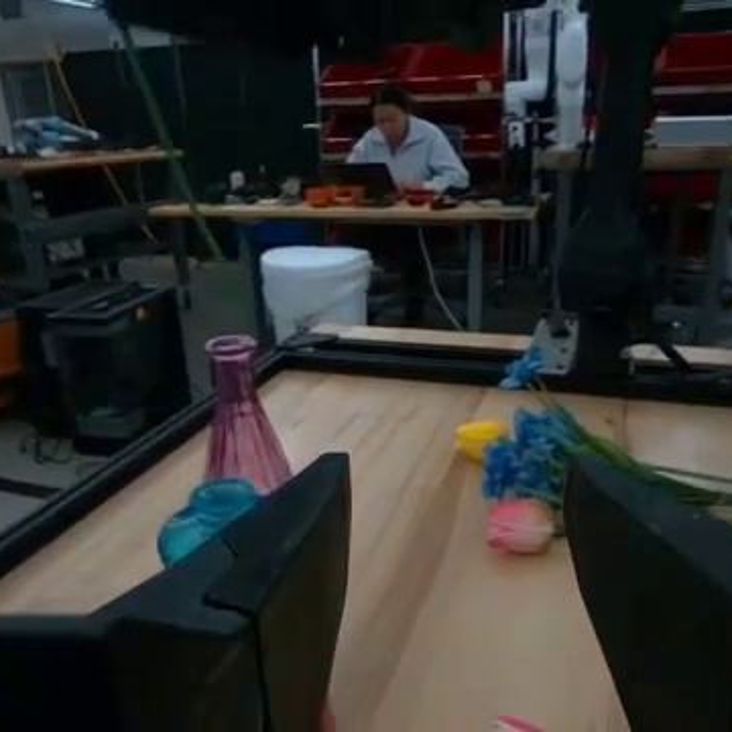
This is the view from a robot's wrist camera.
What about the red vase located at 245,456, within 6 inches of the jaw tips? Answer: No
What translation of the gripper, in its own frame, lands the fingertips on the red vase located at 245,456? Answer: 4.5 inches to the left, 5.6 inches down, 11.4 inches forward
